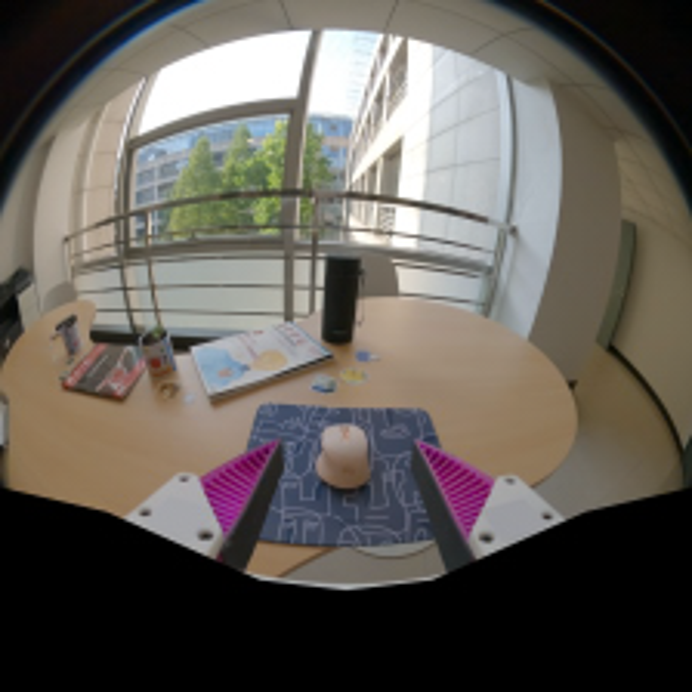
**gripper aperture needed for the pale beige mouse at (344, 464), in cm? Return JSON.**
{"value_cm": 6.1}

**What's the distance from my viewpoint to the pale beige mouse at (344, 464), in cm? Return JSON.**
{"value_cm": 32.5}

